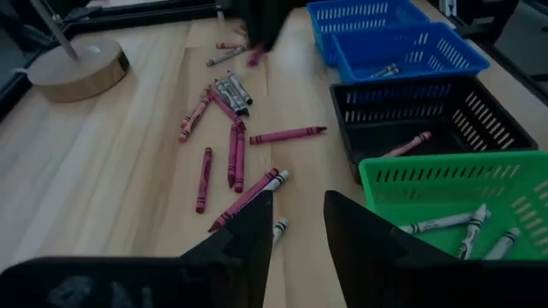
> Would the white crayon seen at (510, 239) need a longer hook than the pinkish crayon seen at (292, 133) to pull it in to the camera?
no
> To close the horizontal gap between the white crayon seen at (510, 239) and the gripper by moving only the gripper, should it be shifted left or right?
right
> Suppose the image is mirrored across its vertical midline. Is the white crayon seen at (510, 239) then right or left of centre?
left
> Which side of centre, right or left, is the only one the part of the green tray seen at (421, 188) is present in?
right
